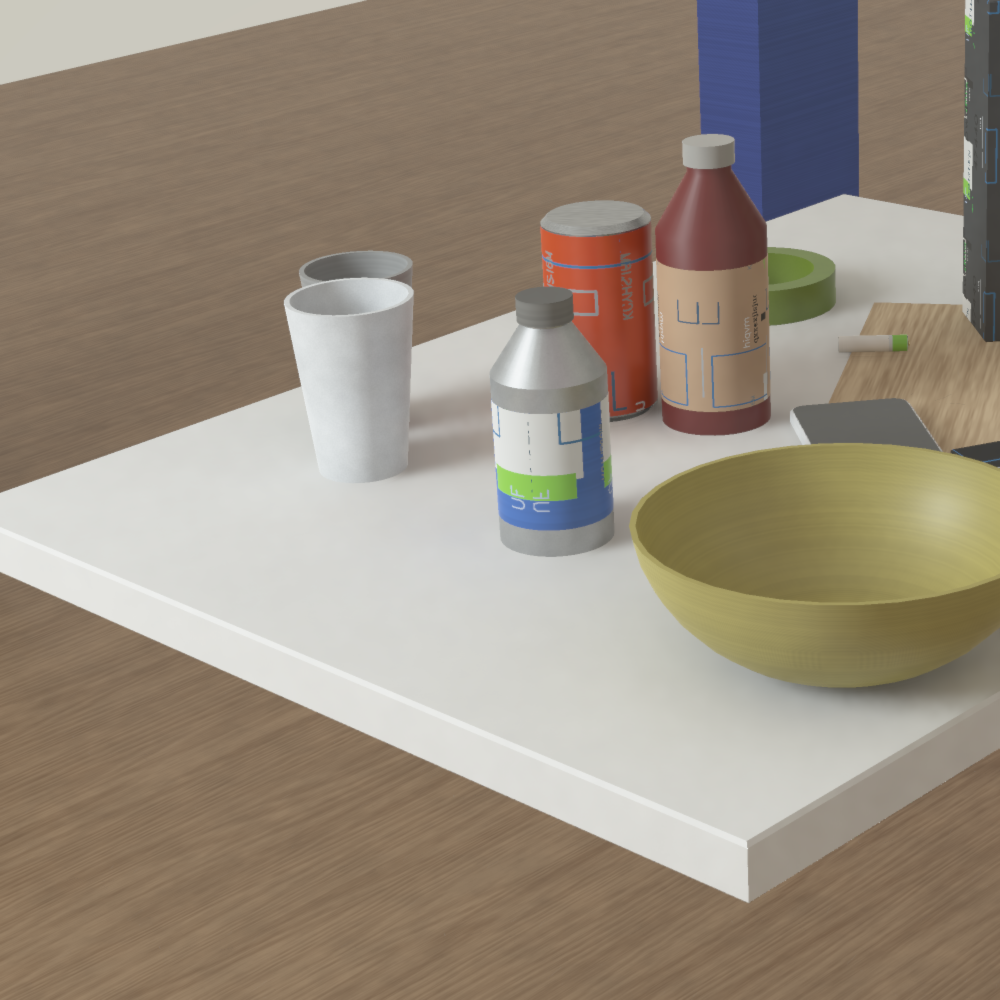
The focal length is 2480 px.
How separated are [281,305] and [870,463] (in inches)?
124.36

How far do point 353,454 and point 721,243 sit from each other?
24.3cm

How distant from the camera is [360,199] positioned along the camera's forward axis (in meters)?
4.976

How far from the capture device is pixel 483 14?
6706 millimetres

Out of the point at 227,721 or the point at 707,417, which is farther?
the point at 227,721

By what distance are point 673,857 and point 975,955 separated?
1.327m

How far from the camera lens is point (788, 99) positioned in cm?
351.9

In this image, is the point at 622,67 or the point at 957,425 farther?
the point at 622,67

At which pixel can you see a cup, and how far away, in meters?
[355, 373], 1.394 meters

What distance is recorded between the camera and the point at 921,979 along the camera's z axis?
7.452ft

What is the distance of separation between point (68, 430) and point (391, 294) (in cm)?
243.9

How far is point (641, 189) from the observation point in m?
4.916

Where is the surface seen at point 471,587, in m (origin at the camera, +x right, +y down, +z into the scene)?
(-0.015, 0.045, 1.279)

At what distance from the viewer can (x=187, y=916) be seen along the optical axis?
8.047 ft

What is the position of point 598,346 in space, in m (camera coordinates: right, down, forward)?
(0.059, -0.091, 1.474)

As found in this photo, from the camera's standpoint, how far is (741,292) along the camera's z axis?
4.703 feet

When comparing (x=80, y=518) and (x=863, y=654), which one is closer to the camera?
(x=863, y=654)

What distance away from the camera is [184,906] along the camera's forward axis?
8.106 feet
